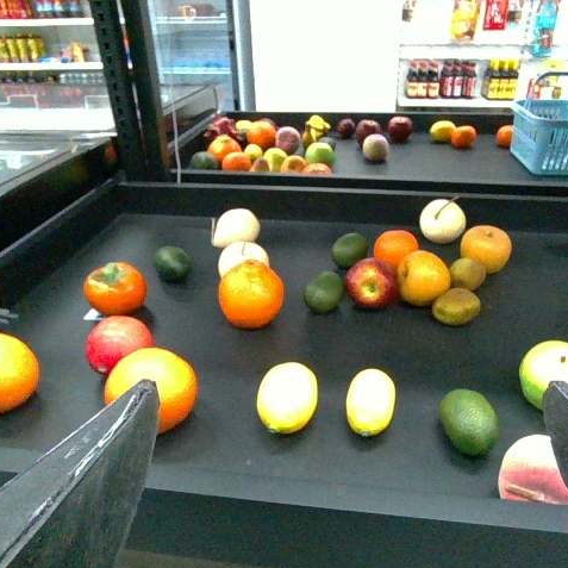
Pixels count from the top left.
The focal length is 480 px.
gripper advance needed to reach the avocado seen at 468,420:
11 inches
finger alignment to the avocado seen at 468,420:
6 inches to the right; 12 inches down
